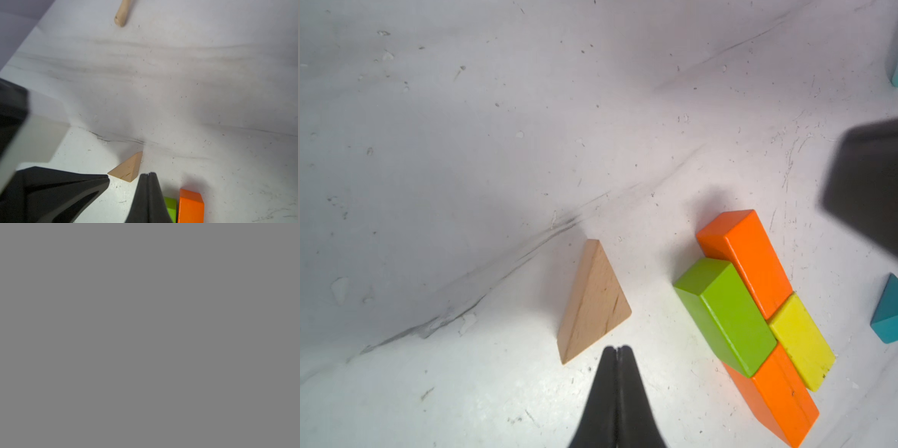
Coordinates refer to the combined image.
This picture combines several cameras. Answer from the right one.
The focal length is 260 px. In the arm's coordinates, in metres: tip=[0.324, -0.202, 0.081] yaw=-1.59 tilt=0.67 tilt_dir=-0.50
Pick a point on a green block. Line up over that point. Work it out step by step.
Green block: pixel (726, 310)
Where the gripper would land: (596, 334)
Error right in the image ≈ 0.078 m
Error up in the image ≈ 0.003 m
Image right, in the arm's axes = (cos(yaw), sin(yaw)) = (cos(-1.59), sin(-1.59)) = (-0.019, -1.000)
Image up, in the arm's axes = (-sin(yaw), cos(yaw)) = (1.000, -0.019)
Move = error right · image right + error up · image up = 0.078 · (-0.019, -1.000) + 0.003 · (1.000, -0.019) = (0.002, -0.078) m
Goal = tip + move = (0.324, -0.202) + (0.002, -0.078) = (0.326, -0.280) m
Distance to move = √(0.002² + (-0.078)²) = 0.078 m
Lined up to begin with (within 0.02 m)? 0.078 ≥ 0.02, so no
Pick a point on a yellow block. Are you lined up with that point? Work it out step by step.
Yellow block: pixel (803, 339)
Where the gripper would land: (596, 334)
Error right in the image ≈ 0.140 m
Error up in the image ≈ -0.018 m
Image right, in the arm's axes = (cos(yaw), sin(yaw)) = (cos(-1.59), sin(-1.59)) = (-0.019, -1.000)
Image up, in the arm's axes = (-sin(yaw), cos(yaw)) = (1.000, -0.019)
Move = error right · image right + error up · image up = 0.140 · (-0.019, -1.000) + (-0.018) · (1.000, -0.019) = (-0.021, -0.140) m
Goal = tip + move = (0.324, -0.202) + (-0.021, -0.140) = (0.303, -0.342) m
Distance to move = √((-0.021)² + (-0.140)²) = 0.142 m
Lined up (within 0.02 m)? 0.142 ≥ 0.02, so no
